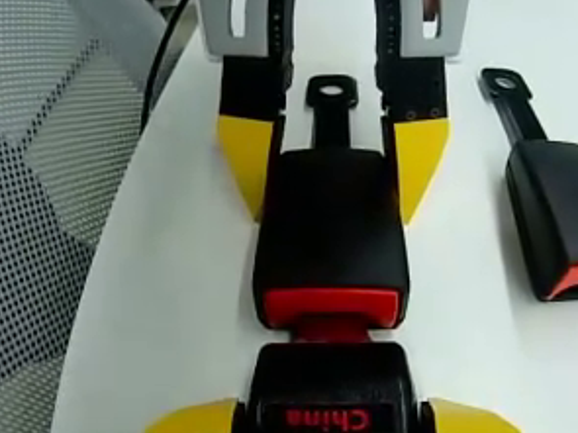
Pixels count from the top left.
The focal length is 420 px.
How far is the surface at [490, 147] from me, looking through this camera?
Looks like 20.3cm.
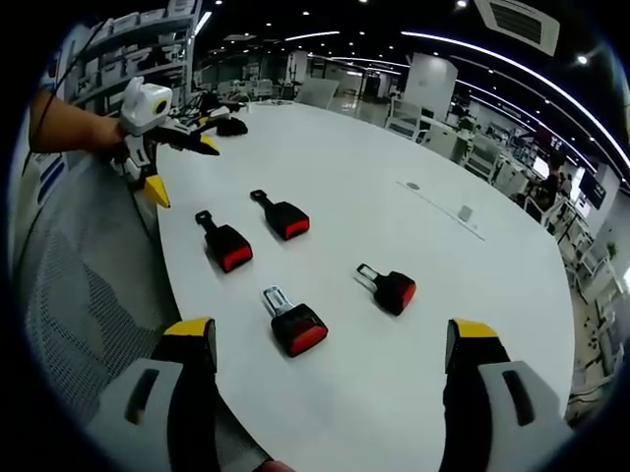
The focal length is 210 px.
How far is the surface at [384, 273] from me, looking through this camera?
Looks like 32.5cm.
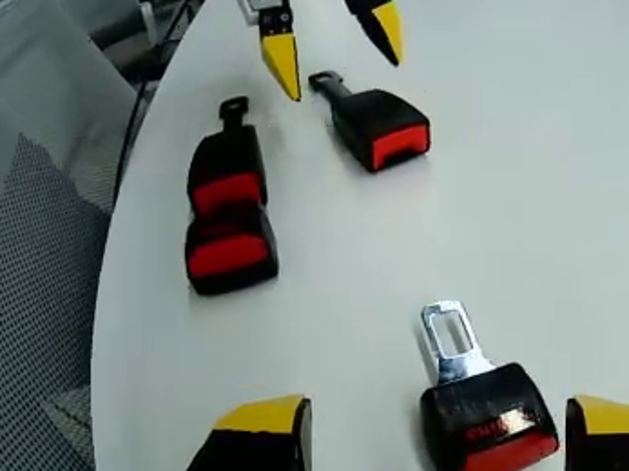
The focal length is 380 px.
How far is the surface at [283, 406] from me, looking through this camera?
Looks like 10.0cm.
